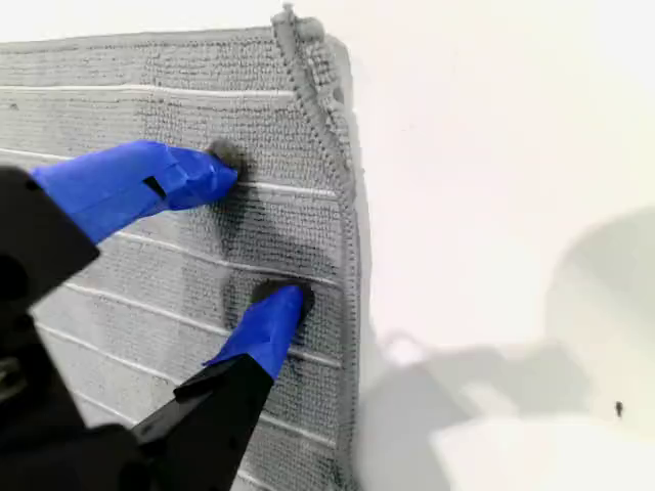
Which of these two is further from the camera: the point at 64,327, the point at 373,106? The point at 64,327
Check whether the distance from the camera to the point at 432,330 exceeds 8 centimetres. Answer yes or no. Yes
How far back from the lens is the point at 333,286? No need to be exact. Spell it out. Thirteen centimetres
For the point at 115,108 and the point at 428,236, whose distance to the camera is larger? The point at 115,108
